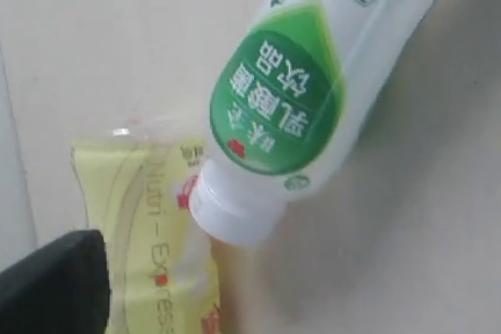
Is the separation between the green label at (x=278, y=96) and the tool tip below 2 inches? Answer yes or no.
No.
